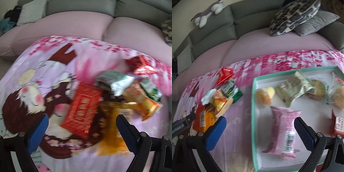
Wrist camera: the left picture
**Estimate depth: the red packet at 82,109. (in inches) Roughly is fine.**
About 7 inches from the camera.

**Tell me the distance between the camera and the pink cartoon-print cloth at 30,80. (in inches) Roughly is fine.**
Approximately 9 inches.

**Does the red packet at 82,109 fit in 1 inch of space side to side?**
No

**Judging from the image, how far is the red packet at 82,109 from the pink cartoon-print cloth at 30,80 in inches? Roughly is fine.**
Looks like 7 inches.

